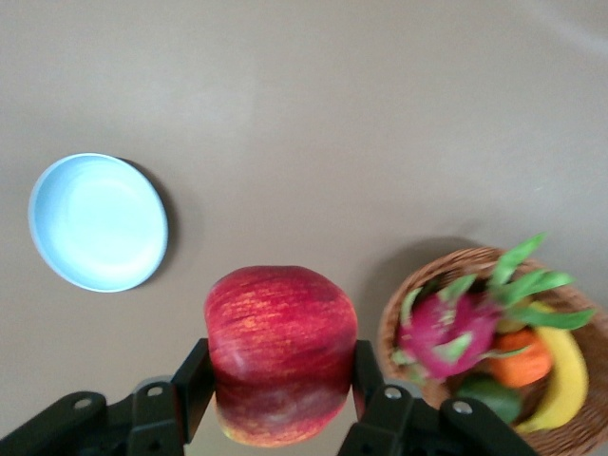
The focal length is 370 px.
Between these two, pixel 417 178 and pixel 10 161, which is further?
pixel 10 161

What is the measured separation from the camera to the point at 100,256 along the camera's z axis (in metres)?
0.541

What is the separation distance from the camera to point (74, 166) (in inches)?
20.00

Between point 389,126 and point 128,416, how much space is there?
45.0 cm

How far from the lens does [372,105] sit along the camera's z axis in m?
0.478

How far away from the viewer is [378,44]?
0.462 m

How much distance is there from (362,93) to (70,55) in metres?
0.397

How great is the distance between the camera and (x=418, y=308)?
0.445 meters

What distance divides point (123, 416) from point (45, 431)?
0.020 meters

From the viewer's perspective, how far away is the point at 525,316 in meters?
0.392

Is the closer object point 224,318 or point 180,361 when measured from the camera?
point 224,318

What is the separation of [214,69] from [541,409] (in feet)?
2.024

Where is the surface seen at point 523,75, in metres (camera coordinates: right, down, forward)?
(0.271, -0.196, 0.456)

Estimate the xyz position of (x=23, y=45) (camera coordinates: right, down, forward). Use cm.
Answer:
(-38.4, -25.3, 49.6)

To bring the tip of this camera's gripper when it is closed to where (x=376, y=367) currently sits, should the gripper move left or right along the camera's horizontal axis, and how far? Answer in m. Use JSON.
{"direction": "right", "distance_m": 0.036}

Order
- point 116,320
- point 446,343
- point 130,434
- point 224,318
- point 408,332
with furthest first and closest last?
1. point 116,320
2. point 408,332
3. point 446,343
4. point 224,318
5. point 130,434

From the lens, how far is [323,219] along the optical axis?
512mm

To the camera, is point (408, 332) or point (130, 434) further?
point (408, 332)

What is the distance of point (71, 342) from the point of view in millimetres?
583

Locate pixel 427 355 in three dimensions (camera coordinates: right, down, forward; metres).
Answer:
(0.137, 0.140, 0.416)

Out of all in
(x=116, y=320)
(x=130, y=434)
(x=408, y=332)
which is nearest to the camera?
(x=130, y=434)

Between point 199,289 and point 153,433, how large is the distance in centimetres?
47.7

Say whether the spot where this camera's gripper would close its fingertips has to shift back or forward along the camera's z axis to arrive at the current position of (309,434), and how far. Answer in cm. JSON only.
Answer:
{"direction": "back", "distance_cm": 4.4}

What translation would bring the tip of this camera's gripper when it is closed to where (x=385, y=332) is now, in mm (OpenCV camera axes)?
(109, 65, 301)

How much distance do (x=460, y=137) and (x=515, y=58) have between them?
112 mm

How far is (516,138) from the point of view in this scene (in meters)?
0.471

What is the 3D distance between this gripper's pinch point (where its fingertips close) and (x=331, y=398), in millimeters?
47
